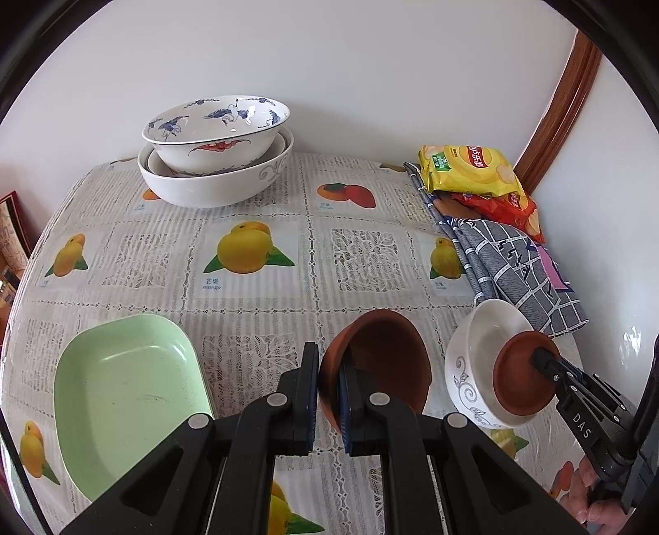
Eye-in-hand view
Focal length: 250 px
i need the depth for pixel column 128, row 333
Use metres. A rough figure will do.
0.15 metres
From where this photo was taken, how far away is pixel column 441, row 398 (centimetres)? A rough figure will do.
20 centimetres
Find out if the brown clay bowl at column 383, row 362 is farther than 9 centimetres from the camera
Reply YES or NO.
YES
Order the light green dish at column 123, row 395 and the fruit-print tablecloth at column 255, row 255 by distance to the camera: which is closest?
The light green dish
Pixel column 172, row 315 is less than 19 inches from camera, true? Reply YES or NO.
YES
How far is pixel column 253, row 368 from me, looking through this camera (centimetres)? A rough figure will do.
19 centimetres
